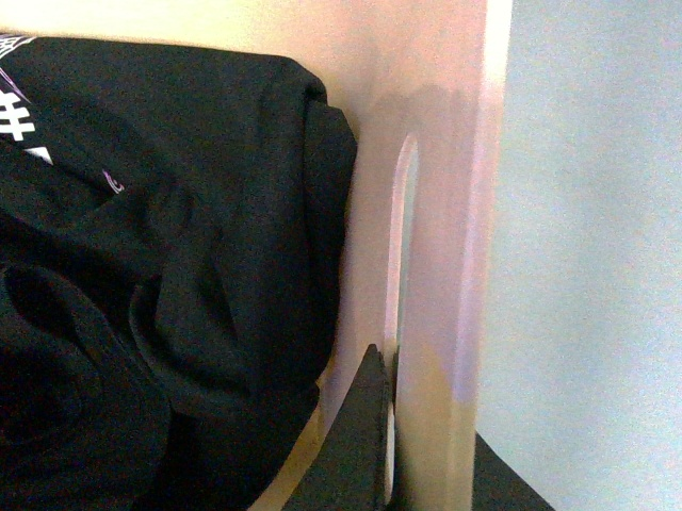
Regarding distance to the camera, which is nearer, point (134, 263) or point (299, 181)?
point (299, 181)

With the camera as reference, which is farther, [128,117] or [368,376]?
[128,117]

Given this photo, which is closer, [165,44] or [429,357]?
[429,357]

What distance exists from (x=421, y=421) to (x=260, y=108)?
147 mm

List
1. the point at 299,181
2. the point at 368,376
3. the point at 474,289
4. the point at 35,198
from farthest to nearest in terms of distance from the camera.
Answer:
the point at 35,198, the point at 299,181, the point at 368,376, the point at 474,289

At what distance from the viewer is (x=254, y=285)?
15.5cm

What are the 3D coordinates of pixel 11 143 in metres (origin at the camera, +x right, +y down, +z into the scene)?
(-0.166, -0.059, 0.211)

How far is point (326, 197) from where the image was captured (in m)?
0.167

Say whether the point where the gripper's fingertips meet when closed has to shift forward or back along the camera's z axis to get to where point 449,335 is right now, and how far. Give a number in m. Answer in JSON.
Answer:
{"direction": "back", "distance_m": 0.037}

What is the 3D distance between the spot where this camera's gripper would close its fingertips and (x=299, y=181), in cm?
8.2

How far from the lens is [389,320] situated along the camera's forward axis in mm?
98

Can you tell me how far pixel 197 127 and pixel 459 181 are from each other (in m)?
0.152

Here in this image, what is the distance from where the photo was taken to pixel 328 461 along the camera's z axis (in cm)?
6.4

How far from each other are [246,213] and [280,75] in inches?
2.51

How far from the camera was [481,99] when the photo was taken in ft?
0.198

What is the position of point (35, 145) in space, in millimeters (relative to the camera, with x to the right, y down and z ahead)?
(-153, -58, 211)

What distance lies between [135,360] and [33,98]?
0.133m

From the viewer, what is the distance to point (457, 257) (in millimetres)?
63

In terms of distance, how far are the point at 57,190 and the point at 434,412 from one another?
22.4cm

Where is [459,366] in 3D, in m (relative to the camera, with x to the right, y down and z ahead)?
(0.017, 0.015, 0.061)

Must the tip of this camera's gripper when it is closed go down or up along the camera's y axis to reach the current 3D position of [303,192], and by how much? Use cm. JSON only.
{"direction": "up", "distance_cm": 4.8}

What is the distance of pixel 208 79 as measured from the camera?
18.4cm

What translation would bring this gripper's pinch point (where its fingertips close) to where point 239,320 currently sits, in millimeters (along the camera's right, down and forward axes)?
(-46, 0, 59)

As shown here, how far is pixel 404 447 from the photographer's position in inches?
3.08

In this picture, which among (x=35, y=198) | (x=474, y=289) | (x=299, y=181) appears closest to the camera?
(x=474, y=289)

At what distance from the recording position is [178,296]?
0.181m
